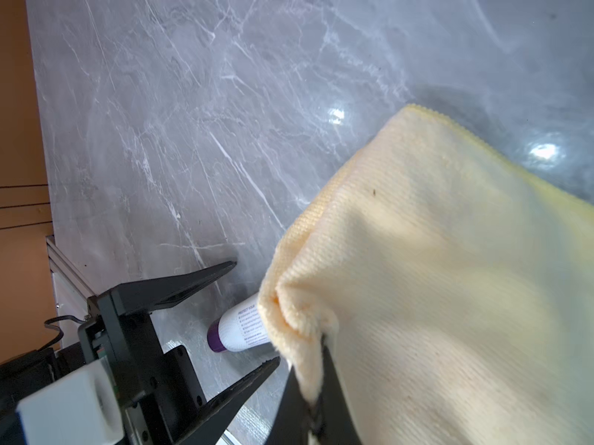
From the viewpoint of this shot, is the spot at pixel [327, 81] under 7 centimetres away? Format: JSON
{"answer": false}
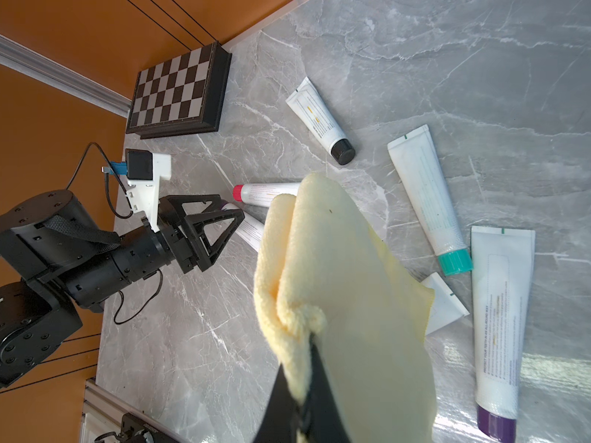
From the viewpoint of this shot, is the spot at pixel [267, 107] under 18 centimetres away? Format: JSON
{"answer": false}
